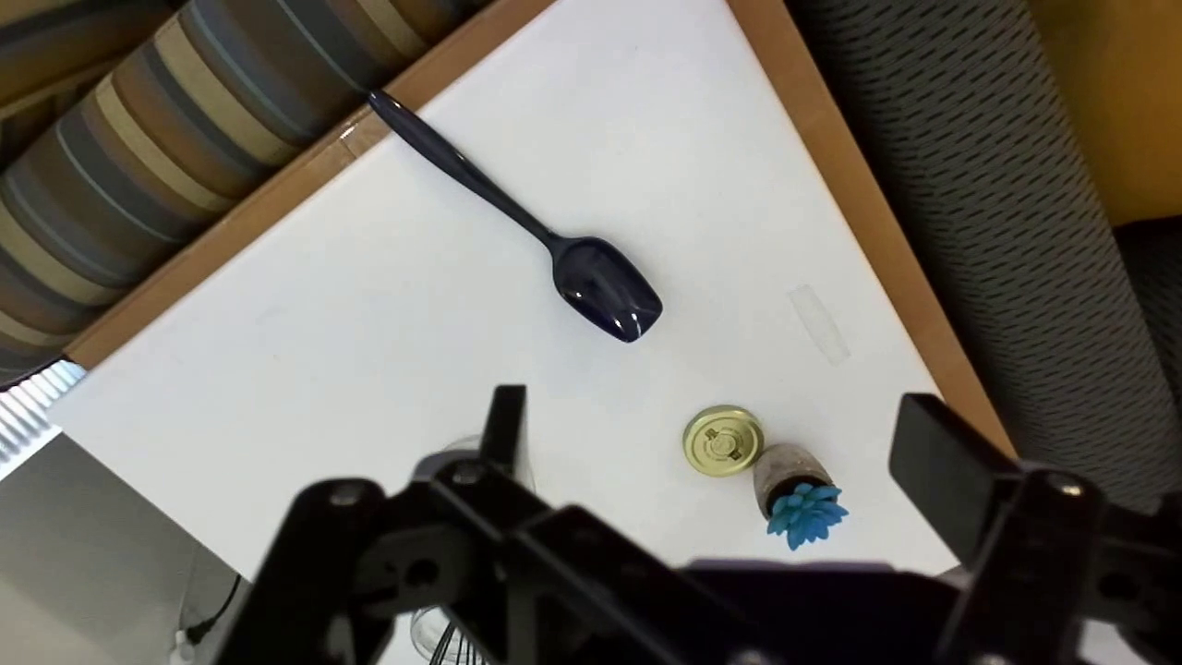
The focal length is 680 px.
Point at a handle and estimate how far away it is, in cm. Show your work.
Location: (408, 126)
Opposite edges: (370, 94), (550, 245)
Size in pixels = sqrt((550 - 370)^2 + (245 - 94)^2) = 235 px
Physical size: about 15.6 cm
Depth = focal length * physical size / size in pixels = 680 * 15.6 / 235 = 45.1 cm
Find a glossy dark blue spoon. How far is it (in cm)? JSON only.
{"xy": [601, 284], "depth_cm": 47.4}
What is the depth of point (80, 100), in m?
0.520
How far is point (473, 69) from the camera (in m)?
0.449
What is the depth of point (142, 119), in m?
0.502
